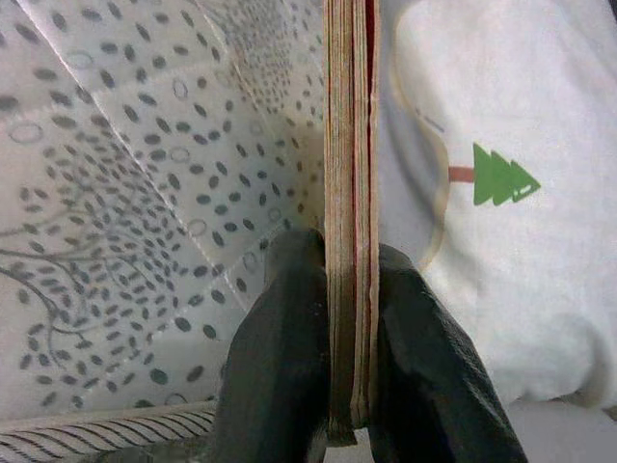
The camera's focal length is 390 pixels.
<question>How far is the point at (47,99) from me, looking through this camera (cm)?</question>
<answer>That's 15.5 cm.</answer>
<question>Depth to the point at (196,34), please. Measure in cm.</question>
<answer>The camera is 21.7 cm from the point at (196,34).</answer>
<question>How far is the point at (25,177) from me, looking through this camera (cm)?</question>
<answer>14.4 cm, roughly.</answer>
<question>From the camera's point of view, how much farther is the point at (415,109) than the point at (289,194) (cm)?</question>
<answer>That's about 5.5 cm.</answer>
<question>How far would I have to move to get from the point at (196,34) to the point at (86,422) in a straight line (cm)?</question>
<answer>approx 19.5 cm</answer>
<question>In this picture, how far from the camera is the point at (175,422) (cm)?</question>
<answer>It's 16.2 cm away.</answer>
